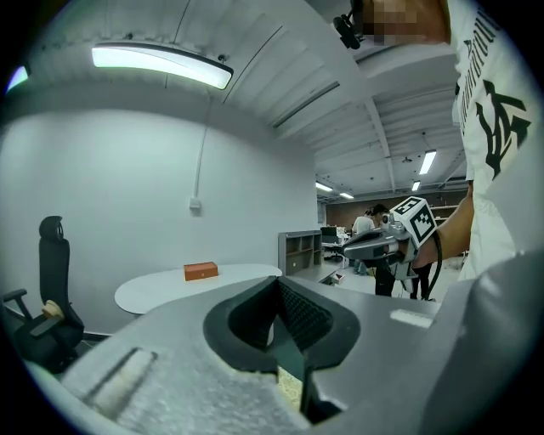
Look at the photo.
the spot at (x=274, y=162) vs the spot at (x=304, y=201) farther: The spot at (x=304, y=201).
camera-to-spot at (x=390, y=191) distance: 3.96 metres.
the spot at (x=361, y=161) distance to camera: 2.55 metres.
the spot at (x=337, y=230) compared to the spot at (x=348, y=140), nearer: The spot at (x=348, y=140).
the spot at (x=257, y=245) camera range: 1.46 metres.
the spot at (x=304, y=201) to the spot at (x=348, y=140) straight line: 1.37 metres.
Euclidean distance the spot at (x=257, y=245) to the spot at (x=274, y=162): 1.12 metres.
